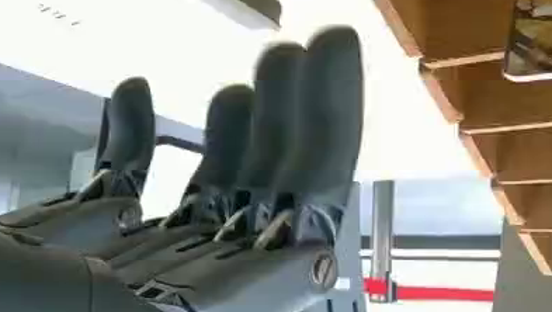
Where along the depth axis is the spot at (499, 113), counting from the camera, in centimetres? 14.4 cm
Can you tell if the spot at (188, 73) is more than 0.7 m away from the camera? no
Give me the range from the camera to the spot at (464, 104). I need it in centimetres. 15.1 cm
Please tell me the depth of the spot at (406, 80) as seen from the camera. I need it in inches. 15.9 in
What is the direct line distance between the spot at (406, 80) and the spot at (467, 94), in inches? 10.2 in
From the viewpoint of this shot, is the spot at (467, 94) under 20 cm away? yes
